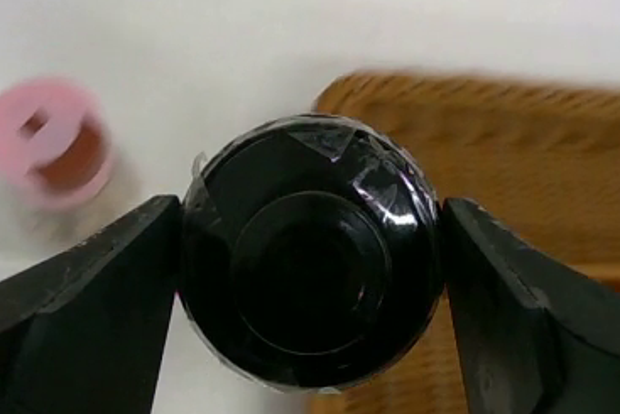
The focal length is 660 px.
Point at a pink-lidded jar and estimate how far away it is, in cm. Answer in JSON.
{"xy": [49, 142], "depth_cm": 25.8}
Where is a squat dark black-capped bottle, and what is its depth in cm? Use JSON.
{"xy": [310, 252], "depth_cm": 13.3}
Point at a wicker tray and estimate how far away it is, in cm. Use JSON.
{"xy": [615, 164], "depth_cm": 42.4}
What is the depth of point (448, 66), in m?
0.43
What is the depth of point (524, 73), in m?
0.45
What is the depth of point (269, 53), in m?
0.41
